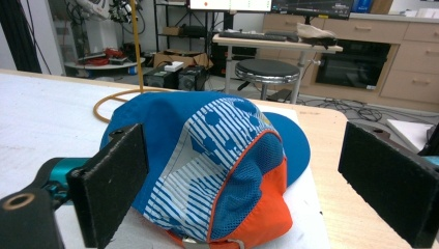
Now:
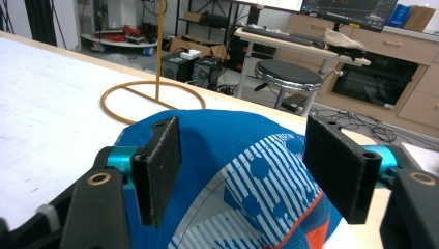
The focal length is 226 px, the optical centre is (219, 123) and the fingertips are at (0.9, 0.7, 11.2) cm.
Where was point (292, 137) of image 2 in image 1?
[241, 100]
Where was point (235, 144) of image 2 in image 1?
[194, 105]
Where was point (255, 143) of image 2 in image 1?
[208, 103]
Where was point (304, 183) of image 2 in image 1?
[247, 126]
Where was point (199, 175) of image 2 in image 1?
[172, 133]
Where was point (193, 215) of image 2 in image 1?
[172, 164]
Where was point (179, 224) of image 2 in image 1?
[163, 171]
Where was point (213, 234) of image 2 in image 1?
[189, 175]
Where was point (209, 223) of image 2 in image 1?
[186, 168]
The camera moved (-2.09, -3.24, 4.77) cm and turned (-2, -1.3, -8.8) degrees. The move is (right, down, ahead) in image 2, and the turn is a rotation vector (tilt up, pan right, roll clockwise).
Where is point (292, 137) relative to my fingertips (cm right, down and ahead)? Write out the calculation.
Match in image 1: (241, 100)
Lens distortion: small
Without the rotation = (241, 100) rotated by (2, 1.3, 8.8) degrees = (250, 96)
Disparity in x = 250 - 292 = -42 px
Pixels from centre = 250 - 219 = 31 px
Depth = (focal length × move right - pixels from centre × move ahead) / disparity = (226 × (-2.09) - 31 × 4.77) / (-42) = (-472.34 - 147.87) / (-42) = -620.21 / (-42) = 14.8 cm
Right of the camera = (x - centre x) × depth / focal length = (292 - 219) × 14.8 / 226 = 4.8 cm
Down from the camera = (y - centre y) × depth / focal length = (137 - 123) × 14.8 / 226 = 0.9 cm
Offset = (right, down, depth) - fingertips = (4.8, 0.9, 14.8) - (0.9, 0.7, 11.2) = (3.9, 0.2, 3.6) cm
Between the fingers? no
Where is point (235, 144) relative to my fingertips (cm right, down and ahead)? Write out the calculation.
Match in image 1: (194, 105)
Lens distortion: small
Without the rotation = (194, 105) rotated by (2, 1.3, 8.8) degrees = (203, 94)
Disparity in y = 94 - 144 = -50 px
Pixels from centre = 94 - 123 = -29 px
Depth = (focal length × move down - pixels from centre × move ahead) / disparity = (226 × (-3.24) - (-29) × 4.77) / (-50) = (-732.24 - (-138.33)) / (-50) = -593.91 / (-50) = 11.9 cm
Right of the camera = (x - centre x) × depth / focal length = (235 - 219) × 11.9 / 226 = 0.8 cm
Down from the camera = (y - centre y) × depth / focal length = (144 - 123) × 11.9 / 226 = 1.1 cm
Offset = (right, down, depth) - fingertips = (0.8, 1.1, 11.9) - (0.9, 0.7, 11.2) = (-0.1, 0.4, 0.7) cm
Between the fingers? yes
